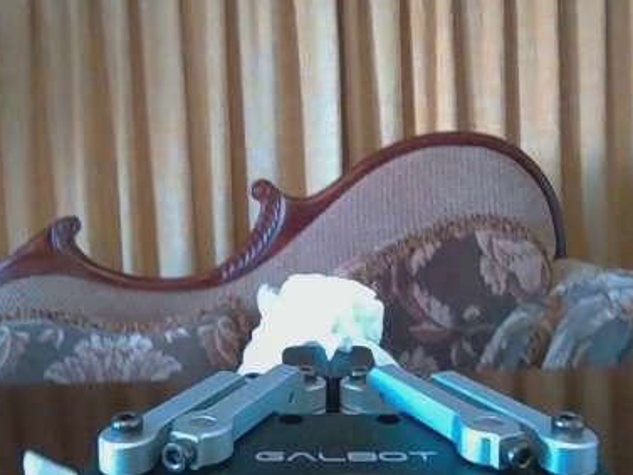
As far as I can tell, the spot at pixel (81, 279) is 1.81 meters from the camera.
The depth of the spot at pixel (517, 245) is 1.55 meters.
Measured from the camera, the spot at pixel (24, 12) is 2.27 meters away.
